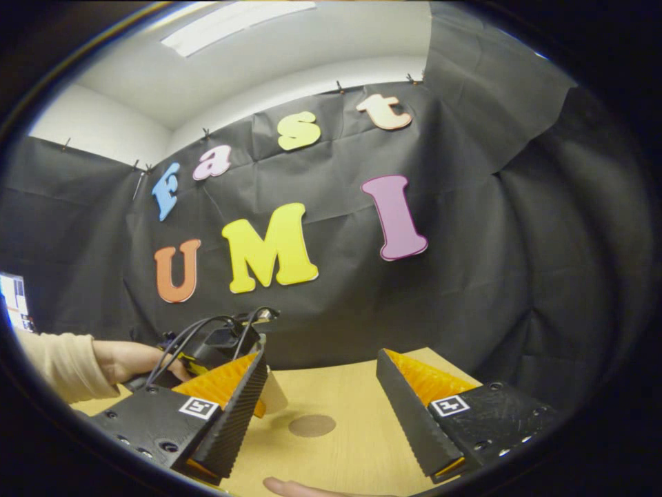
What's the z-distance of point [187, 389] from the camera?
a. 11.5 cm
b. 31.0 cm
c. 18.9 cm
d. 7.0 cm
d
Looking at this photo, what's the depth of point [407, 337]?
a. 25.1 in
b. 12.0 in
a
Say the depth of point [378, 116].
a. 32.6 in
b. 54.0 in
a
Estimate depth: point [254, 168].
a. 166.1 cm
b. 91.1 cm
b
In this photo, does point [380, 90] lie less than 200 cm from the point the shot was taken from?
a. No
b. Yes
b
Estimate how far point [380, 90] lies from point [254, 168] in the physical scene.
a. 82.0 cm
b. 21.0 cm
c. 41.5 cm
a
